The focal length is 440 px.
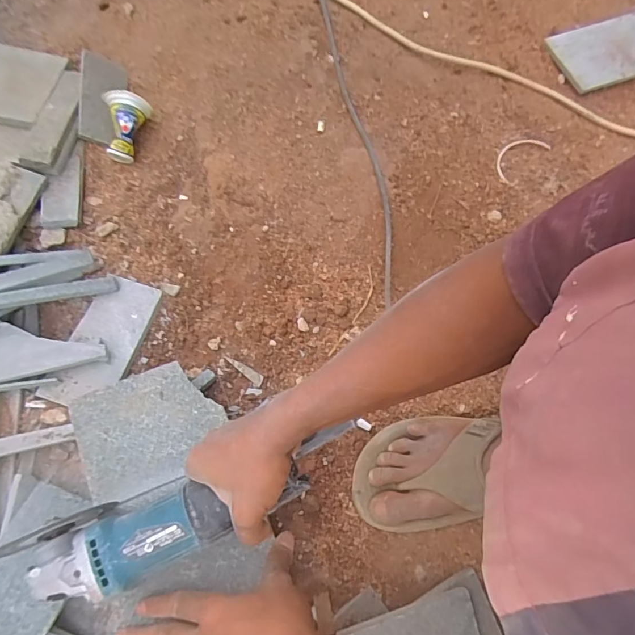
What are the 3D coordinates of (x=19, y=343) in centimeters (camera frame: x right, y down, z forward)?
(-37.2, 3.2, 56.2)

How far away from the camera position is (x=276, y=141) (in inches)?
26.96

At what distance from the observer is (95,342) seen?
0.579 meters

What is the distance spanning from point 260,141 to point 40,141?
1.052 ft

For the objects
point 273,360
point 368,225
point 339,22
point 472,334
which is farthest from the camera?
point 339,22

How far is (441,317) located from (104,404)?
38.5 cm

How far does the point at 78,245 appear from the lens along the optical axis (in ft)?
2.123

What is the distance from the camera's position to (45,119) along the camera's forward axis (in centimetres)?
68.9

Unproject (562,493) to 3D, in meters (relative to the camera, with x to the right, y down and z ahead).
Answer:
(0.076, 0.054, 0.134)

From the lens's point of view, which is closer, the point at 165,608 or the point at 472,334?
the point at 472,334

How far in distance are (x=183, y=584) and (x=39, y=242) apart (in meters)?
0.495

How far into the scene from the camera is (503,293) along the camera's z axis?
301 mm

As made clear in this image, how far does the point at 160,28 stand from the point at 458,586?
0.940m

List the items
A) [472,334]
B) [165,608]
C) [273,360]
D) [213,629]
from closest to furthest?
1. [472,334]
2. [213,629]
3. [165,608]
4. [273,360]

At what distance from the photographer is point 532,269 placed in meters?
0.290

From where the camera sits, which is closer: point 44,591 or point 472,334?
point 472,334

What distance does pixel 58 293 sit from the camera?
0.569 m

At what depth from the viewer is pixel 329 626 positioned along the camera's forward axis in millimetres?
468

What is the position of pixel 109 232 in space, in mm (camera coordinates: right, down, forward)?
(-298, -120, 648)

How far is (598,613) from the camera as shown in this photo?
0.116m

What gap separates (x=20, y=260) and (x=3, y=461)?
25.4cm

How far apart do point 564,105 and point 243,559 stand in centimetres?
76.6

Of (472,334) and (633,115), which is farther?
(633,115)
